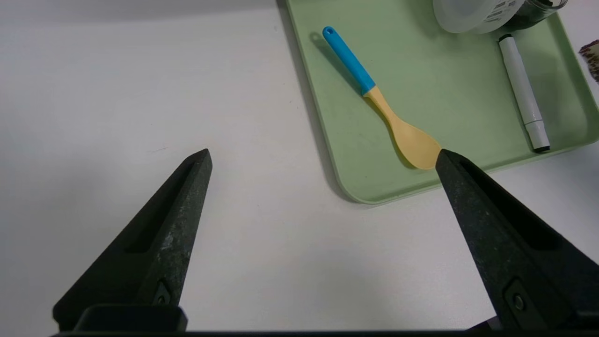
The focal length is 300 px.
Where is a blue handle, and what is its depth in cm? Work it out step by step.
Position in the image: (333, 39)
Endpoints: (326, 27), (369, 90)
Apparent span = sqrt((369 - 326)^2 + (90 - 27)^2) = 76 px
Real span: about 7.9 cm
Distance = focal length * real span / apparent span = 300 * 7.9 / 76 = 31.2 cm
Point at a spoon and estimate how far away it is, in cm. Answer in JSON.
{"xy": [419, 146], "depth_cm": 31.9}
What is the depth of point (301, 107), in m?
0.304
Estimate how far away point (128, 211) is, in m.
0.249
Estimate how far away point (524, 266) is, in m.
0.073
